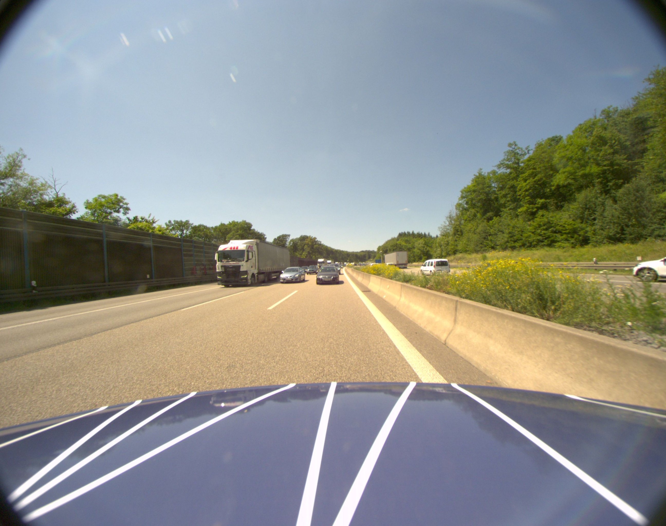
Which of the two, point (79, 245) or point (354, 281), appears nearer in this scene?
point (79, 245)

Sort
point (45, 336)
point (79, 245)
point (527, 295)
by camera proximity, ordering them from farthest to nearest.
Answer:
point (79, 245) → point (45, 336) → point (527, 295)

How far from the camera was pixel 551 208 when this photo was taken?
112 feet

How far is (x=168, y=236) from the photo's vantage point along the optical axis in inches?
882

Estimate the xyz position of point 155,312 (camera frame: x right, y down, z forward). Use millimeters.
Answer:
(-7212, 1875, 9408)

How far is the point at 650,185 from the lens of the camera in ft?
81.3

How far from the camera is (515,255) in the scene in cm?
3389

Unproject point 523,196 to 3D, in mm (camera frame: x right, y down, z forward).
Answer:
(34883, -12699, 43243)

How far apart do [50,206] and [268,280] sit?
1777 centimetres

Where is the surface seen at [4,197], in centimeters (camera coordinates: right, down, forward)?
(-2418, -501, 1714)

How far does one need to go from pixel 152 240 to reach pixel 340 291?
1754 centimetres

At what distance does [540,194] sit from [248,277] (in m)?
44.7

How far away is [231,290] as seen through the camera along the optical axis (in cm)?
1717

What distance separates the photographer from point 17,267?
11.4 m

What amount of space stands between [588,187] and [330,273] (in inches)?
1465

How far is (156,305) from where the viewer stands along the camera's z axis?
36.6 ft

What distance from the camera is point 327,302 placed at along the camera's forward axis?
10315mm

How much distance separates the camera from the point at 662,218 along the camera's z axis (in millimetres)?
22333

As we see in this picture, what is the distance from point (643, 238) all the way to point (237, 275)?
3759cm

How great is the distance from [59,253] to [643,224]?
4565 centimetres

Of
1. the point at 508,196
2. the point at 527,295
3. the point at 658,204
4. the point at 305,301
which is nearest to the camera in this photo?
the point at 527,295

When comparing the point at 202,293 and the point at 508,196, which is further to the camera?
the point at 508,196

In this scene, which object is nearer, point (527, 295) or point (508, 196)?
point (527, 295)
